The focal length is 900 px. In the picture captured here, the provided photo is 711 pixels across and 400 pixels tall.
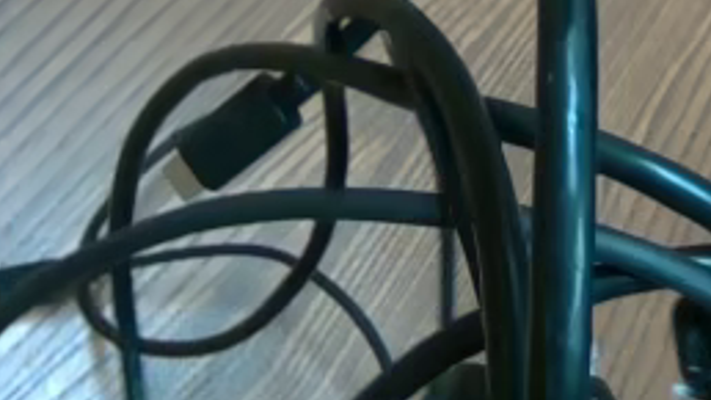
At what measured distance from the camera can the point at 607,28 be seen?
0.470 metres

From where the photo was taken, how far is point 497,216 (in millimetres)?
92

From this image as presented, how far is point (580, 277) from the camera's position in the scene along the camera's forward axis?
80mm

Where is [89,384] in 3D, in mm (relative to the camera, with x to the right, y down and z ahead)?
(-94, 67, 367)

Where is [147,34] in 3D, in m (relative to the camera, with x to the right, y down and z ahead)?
(-0.089, -0.073, 0.415)

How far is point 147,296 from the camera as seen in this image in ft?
1.249

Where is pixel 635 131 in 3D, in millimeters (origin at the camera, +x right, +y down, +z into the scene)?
(146, -35, 452)

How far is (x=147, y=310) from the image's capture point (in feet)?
1.244

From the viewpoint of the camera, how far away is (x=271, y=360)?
1.254 ft

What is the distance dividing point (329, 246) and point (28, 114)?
0.431ft

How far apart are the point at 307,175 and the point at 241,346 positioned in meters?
0.077

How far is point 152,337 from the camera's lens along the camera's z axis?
377 millimetres

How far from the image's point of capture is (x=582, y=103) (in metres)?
0.083

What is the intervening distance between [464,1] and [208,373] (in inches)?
8.50

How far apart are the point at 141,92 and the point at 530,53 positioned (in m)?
0.187

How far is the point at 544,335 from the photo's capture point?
0.080m
